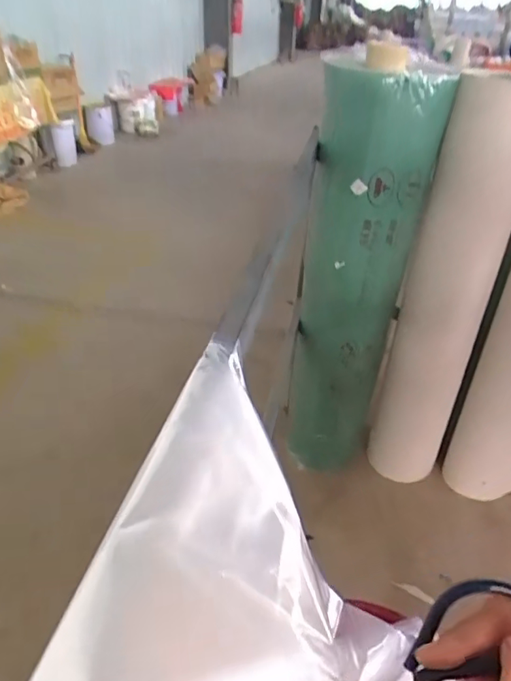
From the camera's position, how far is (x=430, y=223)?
123.9 centimetres

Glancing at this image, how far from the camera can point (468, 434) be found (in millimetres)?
1450

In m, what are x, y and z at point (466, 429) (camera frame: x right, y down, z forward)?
(0.601, 0.253, 1.452)

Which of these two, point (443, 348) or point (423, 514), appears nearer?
point (443, 348)

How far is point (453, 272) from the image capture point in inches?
50.59

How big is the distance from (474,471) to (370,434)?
320 millimetres

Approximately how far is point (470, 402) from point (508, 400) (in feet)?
0.310

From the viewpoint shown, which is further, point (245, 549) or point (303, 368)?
point (303, 368)

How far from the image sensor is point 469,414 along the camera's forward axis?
142.4 centimetres

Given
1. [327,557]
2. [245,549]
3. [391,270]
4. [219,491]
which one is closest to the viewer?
[245,549]

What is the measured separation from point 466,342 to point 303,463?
625 millimetres

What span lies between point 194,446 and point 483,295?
113.8cm

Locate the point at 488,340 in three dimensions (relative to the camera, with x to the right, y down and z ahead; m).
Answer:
(0.614, 0.001, 1.341)

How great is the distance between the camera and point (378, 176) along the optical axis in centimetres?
115.3

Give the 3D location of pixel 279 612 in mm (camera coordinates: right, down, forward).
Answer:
(13, 146, 273)

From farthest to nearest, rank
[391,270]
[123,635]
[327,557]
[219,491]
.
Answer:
1. [327,557]
2. [391,270]
3. [219,491]
4. [123,635]

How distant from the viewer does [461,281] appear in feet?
4.239

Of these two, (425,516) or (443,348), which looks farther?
(425,516)

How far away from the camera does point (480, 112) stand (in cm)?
109.8

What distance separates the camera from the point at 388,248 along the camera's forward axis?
1.270m

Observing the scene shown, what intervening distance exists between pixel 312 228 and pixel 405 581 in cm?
100.8

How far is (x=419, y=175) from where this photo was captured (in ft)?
3.802

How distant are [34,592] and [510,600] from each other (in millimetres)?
1630
